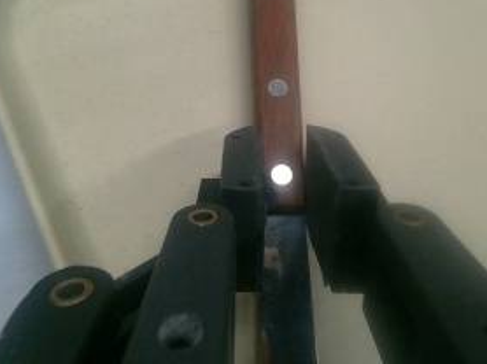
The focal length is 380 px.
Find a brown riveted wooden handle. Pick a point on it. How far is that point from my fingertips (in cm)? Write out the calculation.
Where the fingertips would meet: at (278, 175), depth ≈ 11.2 cm
Brown riveted wooden handle: at (275, 76), depth ≈ 10.5 cm
Forward = object depth - fingertip depth = 10.5 - 11.2 = -0.7 cm
Right of the fingertips ≈ -0.1 cm
Down from the fingertips ≈ -2.8 cm
Total distance = √(forward² + right² + down²) = √((-0.7)² + (-0.1)² + (-2.8)²) = 2.9 cm
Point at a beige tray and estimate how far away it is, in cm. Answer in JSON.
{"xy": [440, 76], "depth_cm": 15.1}
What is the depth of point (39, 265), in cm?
9.6
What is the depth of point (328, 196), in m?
0.08
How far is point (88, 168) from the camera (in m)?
0.11
